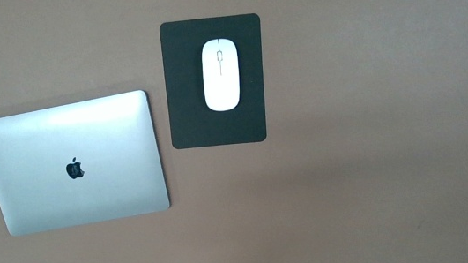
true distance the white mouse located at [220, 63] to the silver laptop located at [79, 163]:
296 millimetres
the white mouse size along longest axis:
113 millimetres
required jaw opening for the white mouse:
57 millimetres
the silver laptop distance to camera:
596 millimetres
